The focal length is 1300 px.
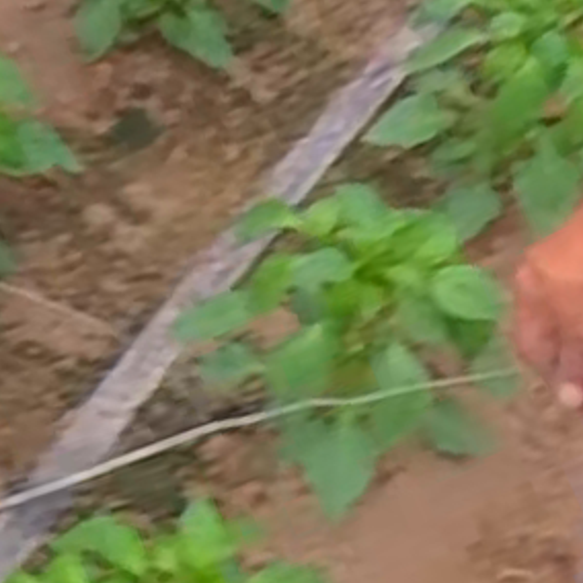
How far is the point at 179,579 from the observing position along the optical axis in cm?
106.4

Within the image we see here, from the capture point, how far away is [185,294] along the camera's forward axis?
1.649m

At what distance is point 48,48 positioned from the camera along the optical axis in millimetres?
1824

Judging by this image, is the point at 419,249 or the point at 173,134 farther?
the point at 173,134

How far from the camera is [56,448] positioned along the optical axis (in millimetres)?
1531

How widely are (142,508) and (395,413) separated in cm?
31.8

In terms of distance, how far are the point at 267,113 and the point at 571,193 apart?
48.4 cm

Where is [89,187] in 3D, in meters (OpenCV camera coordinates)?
(-0.272, -0.139, 1.743)

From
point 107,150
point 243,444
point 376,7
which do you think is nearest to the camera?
point 243,444

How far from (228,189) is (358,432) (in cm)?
50.8

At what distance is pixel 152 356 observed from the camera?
62.07 inches

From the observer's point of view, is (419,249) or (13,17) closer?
(419,249)

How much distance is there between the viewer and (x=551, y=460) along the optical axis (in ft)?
5.008

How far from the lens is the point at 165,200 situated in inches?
69.39

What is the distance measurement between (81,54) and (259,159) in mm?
293

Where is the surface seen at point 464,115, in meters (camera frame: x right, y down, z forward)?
(0.240, -0.243, 1.853)

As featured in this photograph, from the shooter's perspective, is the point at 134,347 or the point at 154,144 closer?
the point at 134,347

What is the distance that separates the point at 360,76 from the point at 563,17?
0.447 metres

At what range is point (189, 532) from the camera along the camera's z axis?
110.4cm

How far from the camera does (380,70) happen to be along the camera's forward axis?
6.402 feet

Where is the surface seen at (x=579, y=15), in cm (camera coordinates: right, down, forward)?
(33.0, -31.6, 154.8)

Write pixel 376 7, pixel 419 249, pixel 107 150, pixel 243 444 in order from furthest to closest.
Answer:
pixel 376 7, pixel 107 150, pixel 243 444, pixel 419 249

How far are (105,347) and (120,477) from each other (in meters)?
0.186
